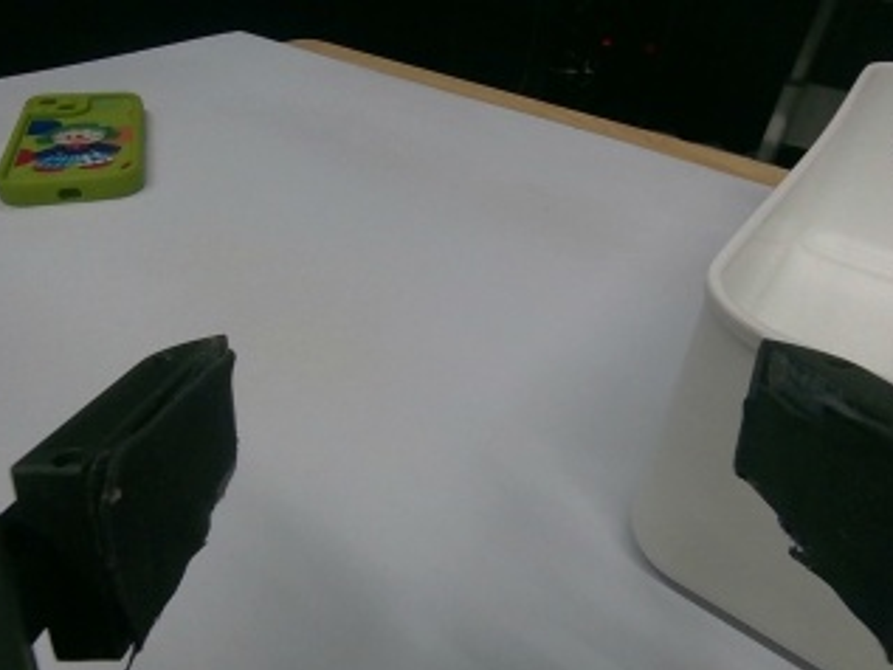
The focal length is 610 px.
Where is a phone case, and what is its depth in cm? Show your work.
Pixel: (74, 147)
Endpoints: (7, 149), (142, 149)
Size in pixels = 142 - 7 = 135 px
True size ≈ 7.7 cm
Distance = focal length * true size / size in pixels = 610 * 7.7 / 135 = 34.8 cm
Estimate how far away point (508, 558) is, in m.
0.187
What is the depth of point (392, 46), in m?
1.524
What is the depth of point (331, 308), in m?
0.279
